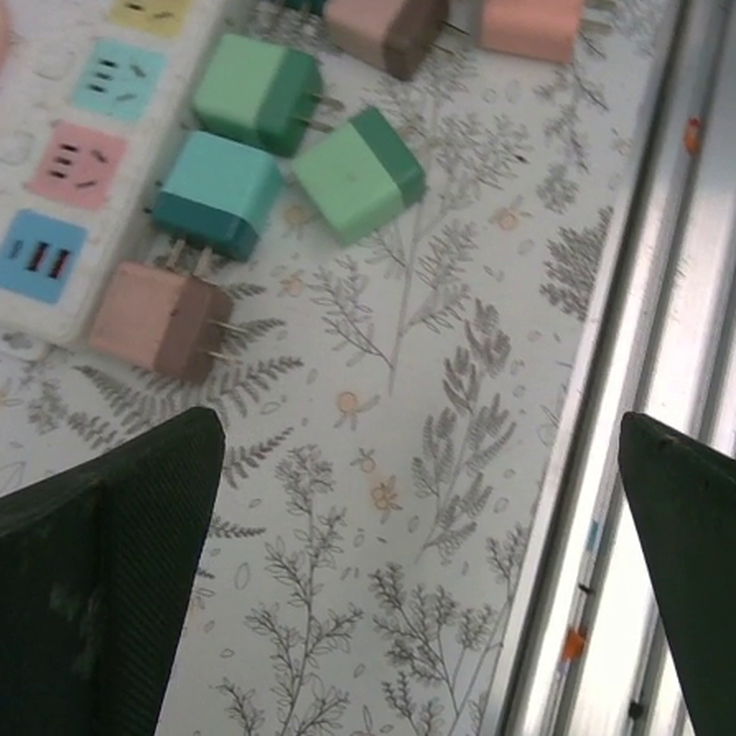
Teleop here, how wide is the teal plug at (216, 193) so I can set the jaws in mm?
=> Approximately 45 millimeters
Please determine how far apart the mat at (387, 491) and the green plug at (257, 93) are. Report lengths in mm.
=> Approximately 180 millimeters
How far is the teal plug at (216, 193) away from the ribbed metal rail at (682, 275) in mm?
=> Approximately 204 millimeters
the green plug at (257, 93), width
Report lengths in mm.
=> Approximately 49 millimeters
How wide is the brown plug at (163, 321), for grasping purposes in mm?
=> Approximately 49 millimeters
